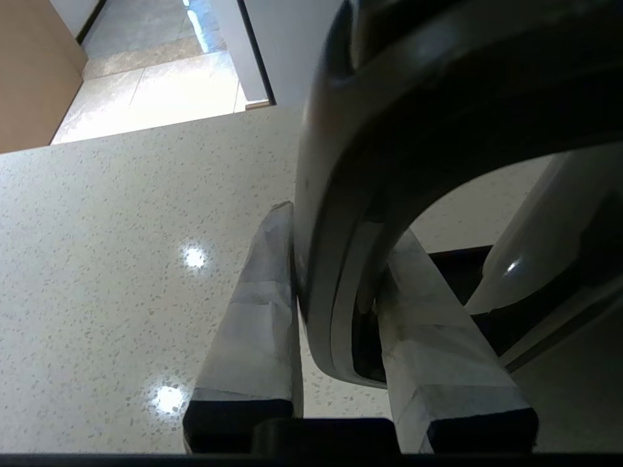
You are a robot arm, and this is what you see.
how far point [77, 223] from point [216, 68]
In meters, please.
2.29
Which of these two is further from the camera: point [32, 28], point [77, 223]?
point [32, 28]
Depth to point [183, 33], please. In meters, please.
2.92
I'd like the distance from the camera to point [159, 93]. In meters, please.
2.46
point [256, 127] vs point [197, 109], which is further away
point [197, 109]
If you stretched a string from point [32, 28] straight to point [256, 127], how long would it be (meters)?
2.67
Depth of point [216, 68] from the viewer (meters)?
2.49
